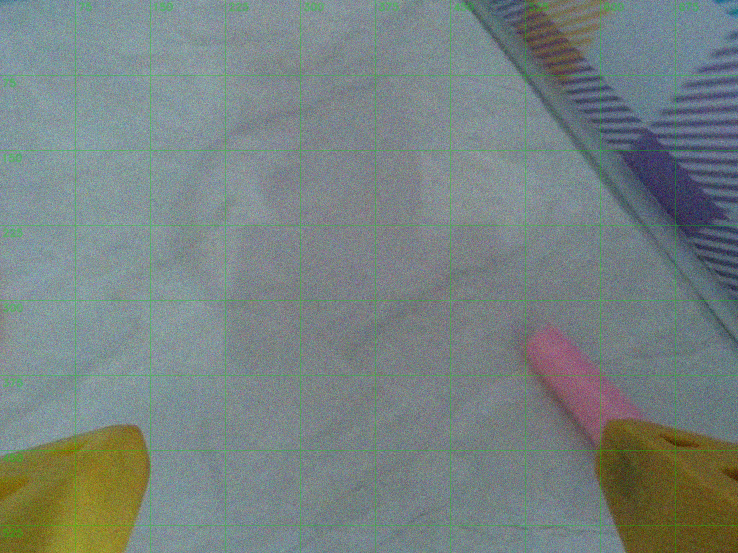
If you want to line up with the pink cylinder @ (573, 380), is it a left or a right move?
right

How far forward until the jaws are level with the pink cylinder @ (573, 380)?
0.114 meters

